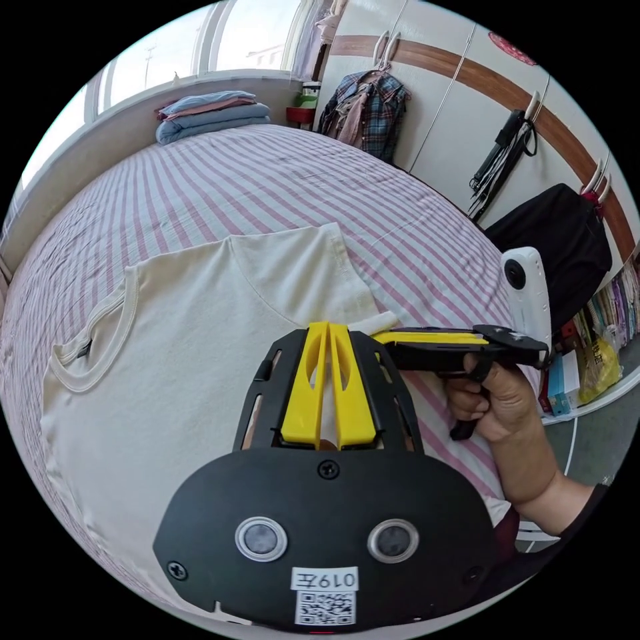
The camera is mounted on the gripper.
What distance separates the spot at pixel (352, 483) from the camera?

1.7 inches.

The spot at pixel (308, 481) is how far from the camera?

1.7 inches.

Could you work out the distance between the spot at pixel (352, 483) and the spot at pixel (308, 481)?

0.5 inches.

